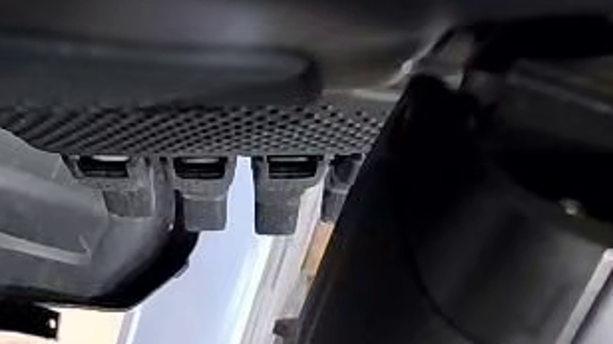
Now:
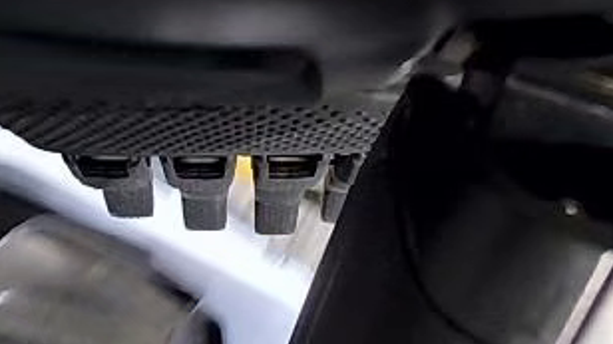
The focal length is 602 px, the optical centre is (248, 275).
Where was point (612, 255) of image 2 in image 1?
on the gripper
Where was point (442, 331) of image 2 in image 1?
on the gripper
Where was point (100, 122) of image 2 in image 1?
on the gripper
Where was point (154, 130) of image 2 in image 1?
on the gripper
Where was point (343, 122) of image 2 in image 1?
on the gripper
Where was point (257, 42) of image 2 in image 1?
on the gripper
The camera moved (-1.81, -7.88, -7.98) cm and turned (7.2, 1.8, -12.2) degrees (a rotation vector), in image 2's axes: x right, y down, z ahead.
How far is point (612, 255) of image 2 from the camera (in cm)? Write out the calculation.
Match in image 1: it moves with the camera, so can't triangulate
Depth by eye ≈ 5.0 cm
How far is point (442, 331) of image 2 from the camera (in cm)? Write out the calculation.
Match in image 1: it moves with the camera, so can't triangulate
Depth by eye ≈ 5.7 cm
